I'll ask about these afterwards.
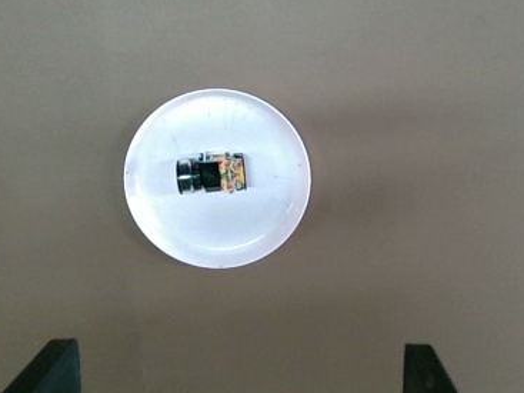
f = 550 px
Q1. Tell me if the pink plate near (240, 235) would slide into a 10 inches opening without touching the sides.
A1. yep

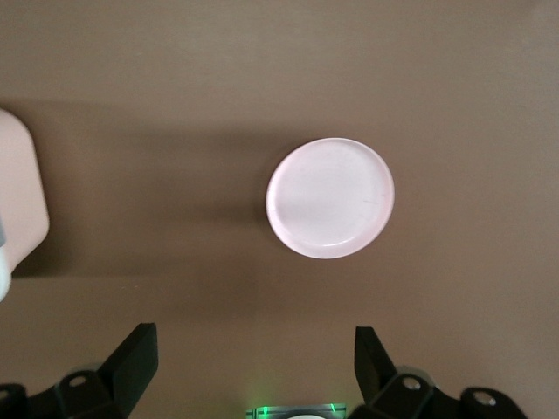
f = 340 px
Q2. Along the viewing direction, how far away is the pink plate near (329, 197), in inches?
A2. 20.0

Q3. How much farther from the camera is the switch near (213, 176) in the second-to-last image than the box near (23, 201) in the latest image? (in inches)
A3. 5.1

